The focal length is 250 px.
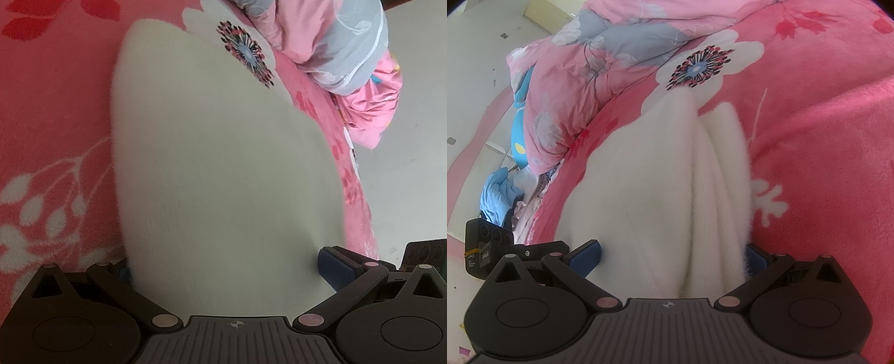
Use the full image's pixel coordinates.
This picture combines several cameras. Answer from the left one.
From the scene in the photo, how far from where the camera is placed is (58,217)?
0.321ft

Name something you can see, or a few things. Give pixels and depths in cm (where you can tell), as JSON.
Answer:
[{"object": "white sweater", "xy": [217, 158]}, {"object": "bed", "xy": [39, 112], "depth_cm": 10.4}]

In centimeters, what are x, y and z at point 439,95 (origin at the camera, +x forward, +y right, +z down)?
(107.3, 137.5, -58.8)

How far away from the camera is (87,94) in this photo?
131 mm

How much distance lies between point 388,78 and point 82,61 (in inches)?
29.46

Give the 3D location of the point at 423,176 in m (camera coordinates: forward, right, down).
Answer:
(1.174, 1.231, -0.052)

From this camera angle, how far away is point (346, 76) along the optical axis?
1.677ft

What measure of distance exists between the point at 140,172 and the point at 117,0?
0.19m

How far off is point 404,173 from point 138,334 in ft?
5.51

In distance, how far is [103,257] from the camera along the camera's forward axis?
108 mm

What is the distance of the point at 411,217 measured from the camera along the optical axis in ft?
4.04

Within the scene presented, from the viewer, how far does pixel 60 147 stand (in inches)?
4.32

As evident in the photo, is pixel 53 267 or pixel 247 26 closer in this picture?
pixel 53 267

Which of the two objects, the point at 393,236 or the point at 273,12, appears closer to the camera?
the point at 273,12

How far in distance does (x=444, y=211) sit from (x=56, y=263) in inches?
68.84

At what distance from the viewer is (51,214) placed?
0.10 m

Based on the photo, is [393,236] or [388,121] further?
[393,236]

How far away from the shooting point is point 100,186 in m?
0.12
